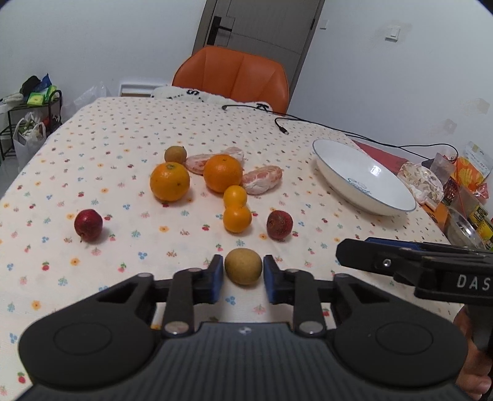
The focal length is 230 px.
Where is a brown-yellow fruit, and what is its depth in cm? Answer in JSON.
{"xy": [243, 270], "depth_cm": 14.8}
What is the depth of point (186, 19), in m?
1.158
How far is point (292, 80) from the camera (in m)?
1.671
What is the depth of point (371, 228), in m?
0.271
